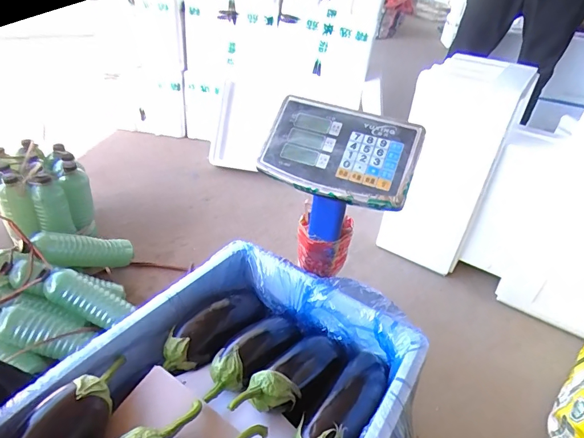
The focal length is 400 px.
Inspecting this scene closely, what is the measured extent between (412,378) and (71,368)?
0.417 metres

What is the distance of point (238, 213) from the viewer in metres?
1.337

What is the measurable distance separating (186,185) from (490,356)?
42.47 inches

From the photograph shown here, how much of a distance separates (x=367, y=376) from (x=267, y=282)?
0.211m

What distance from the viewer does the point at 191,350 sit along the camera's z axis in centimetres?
55.1

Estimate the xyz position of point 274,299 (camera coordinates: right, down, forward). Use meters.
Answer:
(-0.030, 0.134, 0.669)

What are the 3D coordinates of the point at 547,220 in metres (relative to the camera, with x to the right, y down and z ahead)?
(0.629, 0.004, 0.985)

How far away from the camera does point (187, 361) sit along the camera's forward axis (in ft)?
1.795

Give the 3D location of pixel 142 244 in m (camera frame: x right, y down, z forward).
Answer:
(-0.415, 0.071, 1.114)

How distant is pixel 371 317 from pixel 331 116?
0.322 meters

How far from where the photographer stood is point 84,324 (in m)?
0.815

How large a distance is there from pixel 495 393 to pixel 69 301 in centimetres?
91.8

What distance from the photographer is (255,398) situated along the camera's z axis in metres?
0.471

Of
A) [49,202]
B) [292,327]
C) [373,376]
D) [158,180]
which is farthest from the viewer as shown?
[158,180]

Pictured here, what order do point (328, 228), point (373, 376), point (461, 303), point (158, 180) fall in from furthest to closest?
point (158, 180) → point (461, 303) → point (328, 228) → point (373, 376)

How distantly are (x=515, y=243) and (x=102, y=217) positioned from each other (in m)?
1.219

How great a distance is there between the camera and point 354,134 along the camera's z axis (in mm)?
632

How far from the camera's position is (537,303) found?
1.036 meters

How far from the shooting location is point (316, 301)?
0.600 metres

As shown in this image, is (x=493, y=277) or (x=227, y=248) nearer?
(x=227, y=248)

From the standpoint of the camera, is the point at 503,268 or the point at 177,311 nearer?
the point at 177,311

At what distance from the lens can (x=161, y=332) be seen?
22.64 inches

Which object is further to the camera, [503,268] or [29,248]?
[503,268]
